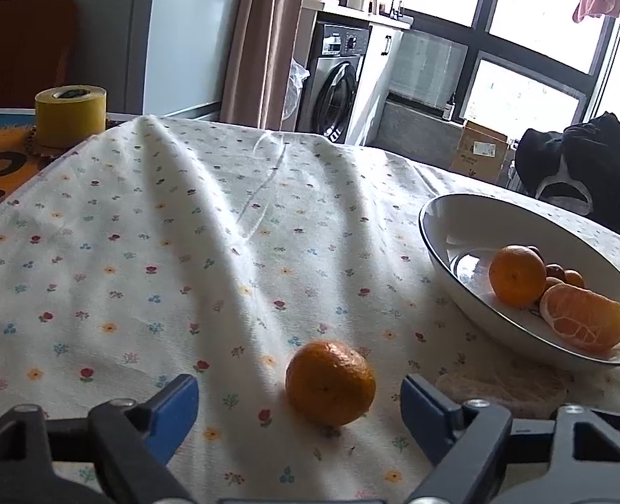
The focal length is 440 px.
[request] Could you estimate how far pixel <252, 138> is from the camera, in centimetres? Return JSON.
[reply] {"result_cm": 48.9}
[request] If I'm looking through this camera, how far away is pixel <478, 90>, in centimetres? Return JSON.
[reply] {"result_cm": 259.7}
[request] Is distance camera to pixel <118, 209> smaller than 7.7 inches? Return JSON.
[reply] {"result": false}
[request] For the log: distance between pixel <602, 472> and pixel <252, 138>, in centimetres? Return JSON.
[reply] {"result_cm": 47.8}
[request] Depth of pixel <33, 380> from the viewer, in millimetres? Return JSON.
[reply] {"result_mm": 167}
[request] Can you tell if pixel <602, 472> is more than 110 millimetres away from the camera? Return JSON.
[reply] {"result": false}
